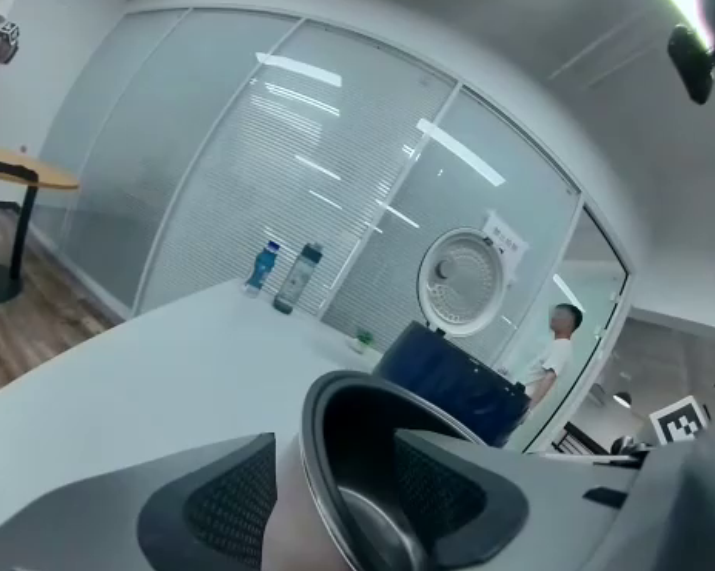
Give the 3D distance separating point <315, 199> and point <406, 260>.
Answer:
Close to 580 mm.
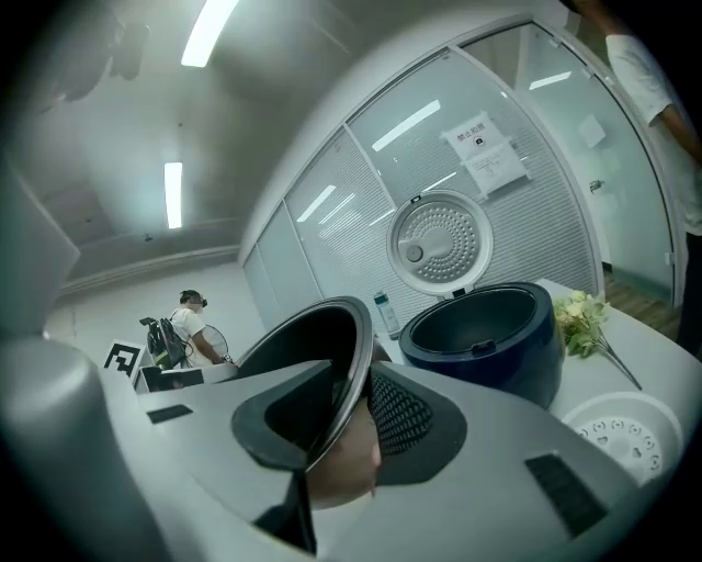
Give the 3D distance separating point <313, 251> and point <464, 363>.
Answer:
Close to 1697 mm.
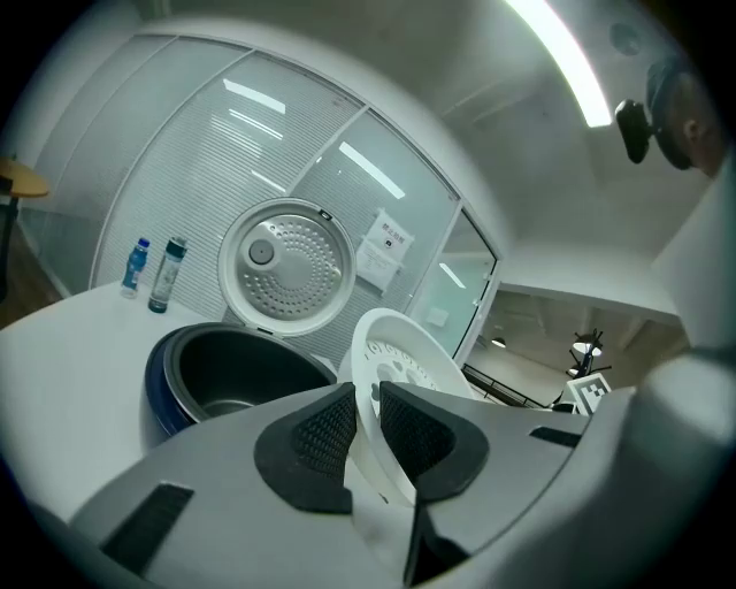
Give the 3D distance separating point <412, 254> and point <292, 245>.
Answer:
Close to 1084 mm.
